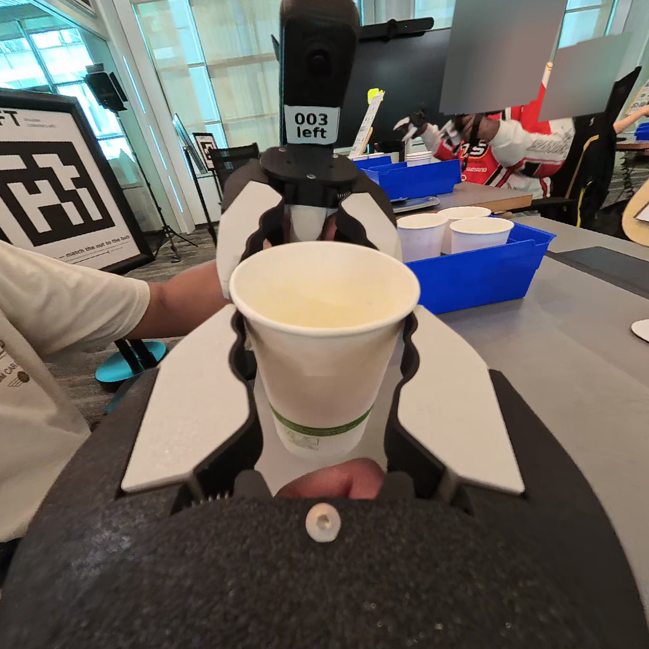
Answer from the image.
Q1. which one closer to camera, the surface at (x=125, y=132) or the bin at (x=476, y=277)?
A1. The bin at (x=476, y=277).

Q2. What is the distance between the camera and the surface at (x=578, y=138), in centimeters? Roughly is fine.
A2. Approx. 113 centimeters.

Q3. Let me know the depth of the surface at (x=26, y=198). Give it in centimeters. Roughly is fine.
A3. Approx. 47 centimeters.

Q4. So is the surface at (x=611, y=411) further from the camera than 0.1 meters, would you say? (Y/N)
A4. Y.

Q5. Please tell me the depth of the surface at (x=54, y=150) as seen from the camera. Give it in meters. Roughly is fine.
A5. Approx. 0.50 meters.

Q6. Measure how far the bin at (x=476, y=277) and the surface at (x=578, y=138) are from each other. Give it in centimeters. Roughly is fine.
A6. Approx. 126 centimeters.

